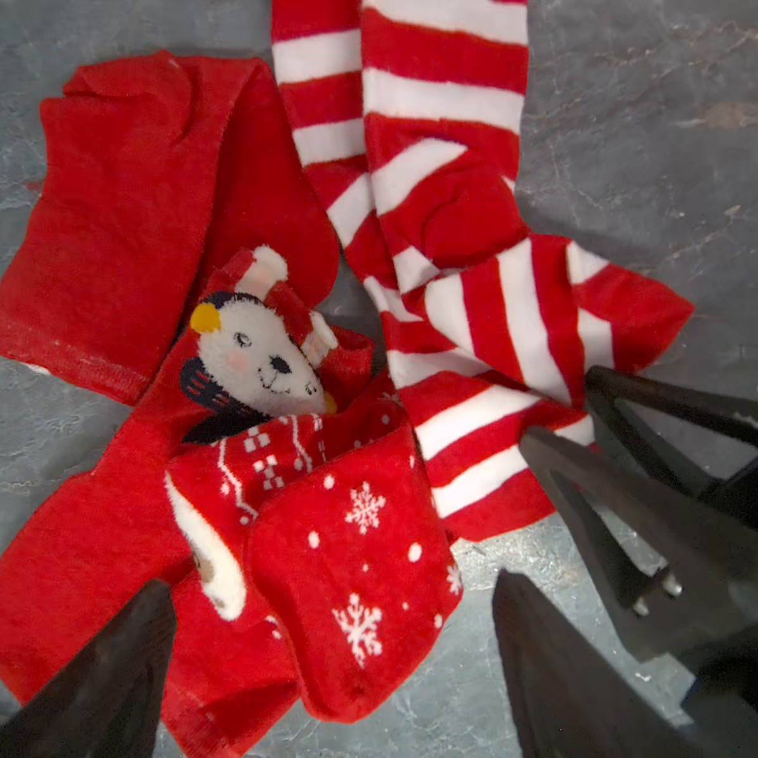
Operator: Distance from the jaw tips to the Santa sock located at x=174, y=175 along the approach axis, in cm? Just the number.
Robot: 11
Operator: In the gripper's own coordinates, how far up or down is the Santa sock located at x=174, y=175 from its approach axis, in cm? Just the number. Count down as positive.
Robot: -8
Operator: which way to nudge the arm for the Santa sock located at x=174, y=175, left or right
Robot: left
